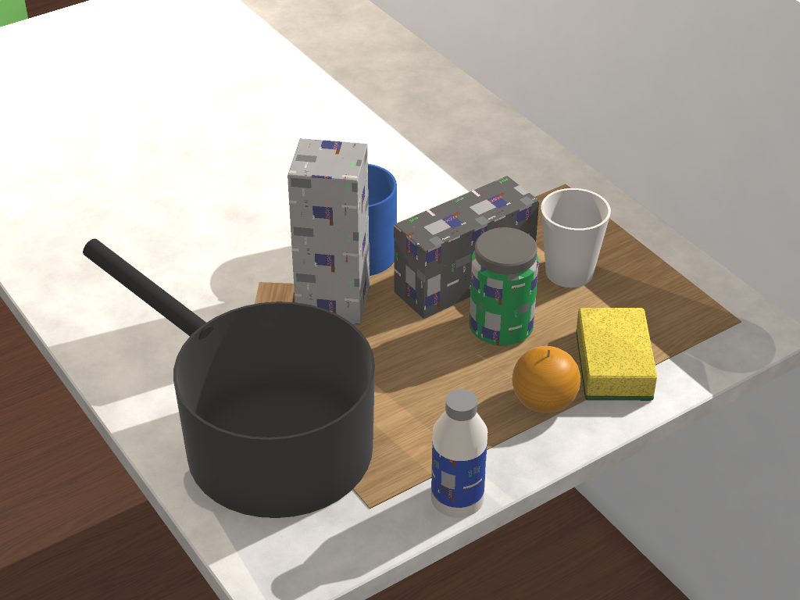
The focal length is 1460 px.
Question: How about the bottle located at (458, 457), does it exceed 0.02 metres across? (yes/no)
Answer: yes

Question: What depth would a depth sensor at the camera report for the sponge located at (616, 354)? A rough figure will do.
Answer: around 1.6 metres

